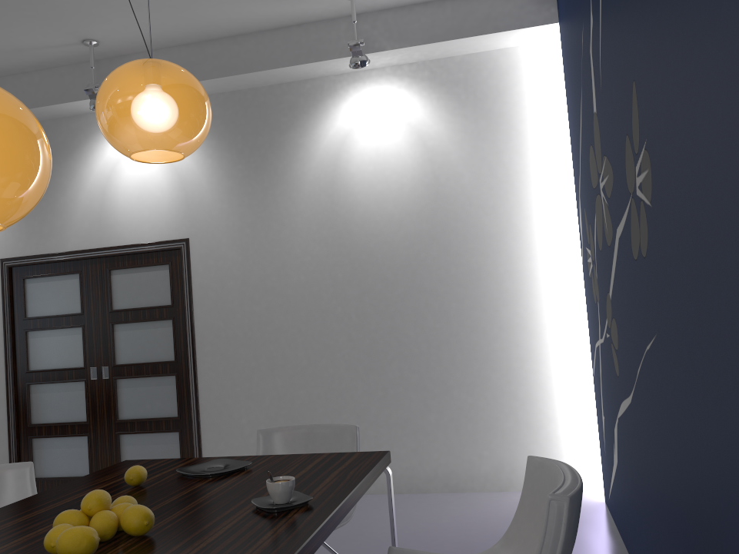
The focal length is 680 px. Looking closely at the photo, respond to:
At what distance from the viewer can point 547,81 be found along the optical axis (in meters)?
4.93

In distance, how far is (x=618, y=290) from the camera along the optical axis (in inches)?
119

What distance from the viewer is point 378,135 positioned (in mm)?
5175

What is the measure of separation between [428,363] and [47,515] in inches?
130

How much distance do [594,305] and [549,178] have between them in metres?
1.25

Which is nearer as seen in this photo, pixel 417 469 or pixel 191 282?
pixel 417 469

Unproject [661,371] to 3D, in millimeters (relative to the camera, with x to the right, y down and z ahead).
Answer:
(955, 309, 2230)

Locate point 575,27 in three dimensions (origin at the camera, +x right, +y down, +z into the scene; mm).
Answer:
(1122, -1360, 3725)

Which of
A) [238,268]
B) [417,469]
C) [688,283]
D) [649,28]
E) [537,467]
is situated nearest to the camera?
[688,283]

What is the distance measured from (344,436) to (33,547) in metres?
1.69

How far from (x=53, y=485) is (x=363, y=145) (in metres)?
3.79

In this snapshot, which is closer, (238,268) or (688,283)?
(688,283)

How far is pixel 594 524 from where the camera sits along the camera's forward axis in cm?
398

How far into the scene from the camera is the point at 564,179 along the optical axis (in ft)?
16.0

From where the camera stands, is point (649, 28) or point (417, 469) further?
point (417, 469)

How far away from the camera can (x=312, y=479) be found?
220 cm

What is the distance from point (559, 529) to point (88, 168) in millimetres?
5106

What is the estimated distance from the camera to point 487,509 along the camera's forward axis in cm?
444

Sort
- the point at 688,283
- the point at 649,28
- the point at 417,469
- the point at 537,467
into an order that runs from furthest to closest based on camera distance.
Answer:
the point at 417,469 → the point at 537,467 → the point at 649,28 → the point at 688,283

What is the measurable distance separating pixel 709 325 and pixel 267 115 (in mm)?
4313

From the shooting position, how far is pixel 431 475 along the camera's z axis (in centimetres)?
497

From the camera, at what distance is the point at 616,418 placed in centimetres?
348

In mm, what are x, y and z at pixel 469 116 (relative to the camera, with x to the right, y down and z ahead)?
(737, -1185, 5037)
